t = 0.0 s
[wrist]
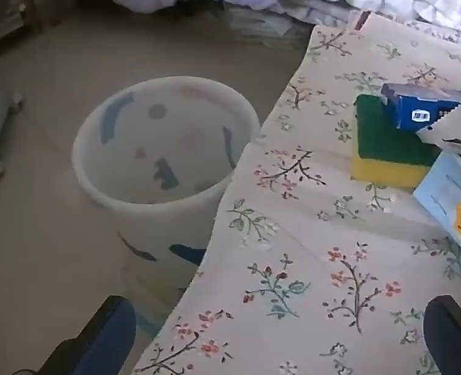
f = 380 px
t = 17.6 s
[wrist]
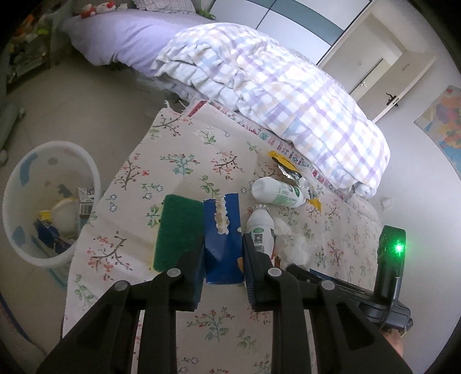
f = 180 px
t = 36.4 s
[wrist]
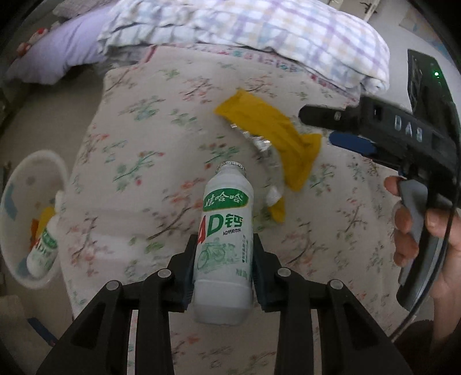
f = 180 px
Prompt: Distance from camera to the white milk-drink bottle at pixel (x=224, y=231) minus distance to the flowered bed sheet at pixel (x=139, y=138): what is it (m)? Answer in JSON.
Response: {"result_m": -0.071}

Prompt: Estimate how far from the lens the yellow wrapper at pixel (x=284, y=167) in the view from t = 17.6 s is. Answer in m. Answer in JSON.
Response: {"result_m": 0.304}

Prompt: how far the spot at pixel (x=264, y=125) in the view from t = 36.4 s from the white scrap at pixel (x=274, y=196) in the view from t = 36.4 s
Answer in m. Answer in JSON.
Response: {"result_m": 0.079}

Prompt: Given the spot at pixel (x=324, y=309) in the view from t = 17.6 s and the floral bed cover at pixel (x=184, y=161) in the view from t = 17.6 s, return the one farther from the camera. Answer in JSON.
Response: {"result": "floral bed cover at pixel (x=184, y=161) in the view from t = 17.6 s"}

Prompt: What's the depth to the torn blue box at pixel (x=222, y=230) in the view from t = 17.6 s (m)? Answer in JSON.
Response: {"result_m": 0.116}

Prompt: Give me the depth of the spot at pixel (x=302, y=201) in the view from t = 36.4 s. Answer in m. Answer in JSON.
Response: {"result_m": 0.170}

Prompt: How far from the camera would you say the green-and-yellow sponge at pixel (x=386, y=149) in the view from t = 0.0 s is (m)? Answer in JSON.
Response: {"result_m": 0.259}

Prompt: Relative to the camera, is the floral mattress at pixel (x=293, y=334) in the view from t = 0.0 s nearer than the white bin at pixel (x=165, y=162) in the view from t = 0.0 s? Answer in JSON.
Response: {"result": true}

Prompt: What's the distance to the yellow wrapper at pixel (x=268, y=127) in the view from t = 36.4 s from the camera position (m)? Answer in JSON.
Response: {"result_m": 0.179}

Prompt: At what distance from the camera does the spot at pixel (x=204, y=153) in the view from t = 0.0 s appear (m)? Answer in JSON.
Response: {"result_m": 0.482}

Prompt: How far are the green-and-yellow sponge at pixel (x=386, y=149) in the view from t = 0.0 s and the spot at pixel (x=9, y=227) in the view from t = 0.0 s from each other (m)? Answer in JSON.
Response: {"result_m": 0.747}

